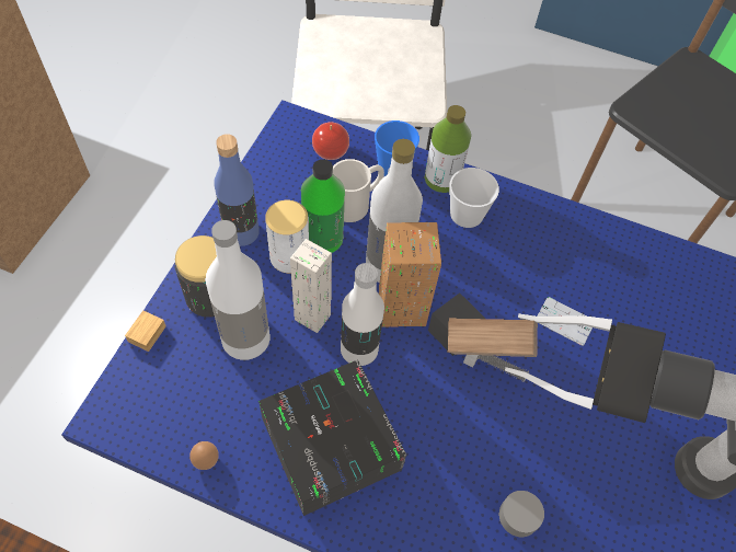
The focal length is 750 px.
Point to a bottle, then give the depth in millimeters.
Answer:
(236,191), 1152 millimeters

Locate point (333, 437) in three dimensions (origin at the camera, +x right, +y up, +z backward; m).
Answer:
(-0.048, -0.222, -1.035)

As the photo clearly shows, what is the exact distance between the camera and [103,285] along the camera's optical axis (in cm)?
230.4

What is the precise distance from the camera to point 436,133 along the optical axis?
4.131ft

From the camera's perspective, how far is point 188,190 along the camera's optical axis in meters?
2.505

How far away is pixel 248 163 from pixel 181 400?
46.3cm

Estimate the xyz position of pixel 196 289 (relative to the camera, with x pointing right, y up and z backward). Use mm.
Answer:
(-256, -20, -1122)

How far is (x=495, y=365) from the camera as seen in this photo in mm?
1156

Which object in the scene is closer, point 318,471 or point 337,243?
point 318,471

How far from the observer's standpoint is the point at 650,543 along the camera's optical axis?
3.462 feet

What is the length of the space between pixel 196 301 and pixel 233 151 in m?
0.239

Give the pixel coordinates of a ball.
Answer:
[204,456]

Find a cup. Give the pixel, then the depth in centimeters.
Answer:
[471,193], 132.9 centimeters

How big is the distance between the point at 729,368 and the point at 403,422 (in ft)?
1.751

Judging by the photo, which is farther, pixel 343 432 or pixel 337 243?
pixel 337 243

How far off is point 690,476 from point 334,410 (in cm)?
51.6

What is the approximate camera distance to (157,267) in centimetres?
234.5

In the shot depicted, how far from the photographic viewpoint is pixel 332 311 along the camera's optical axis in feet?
4.003

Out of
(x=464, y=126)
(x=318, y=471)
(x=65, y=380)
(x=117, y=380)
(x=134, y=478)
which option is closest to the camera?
(x=318, y=471)

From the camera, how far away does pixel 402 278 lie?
3.547ft
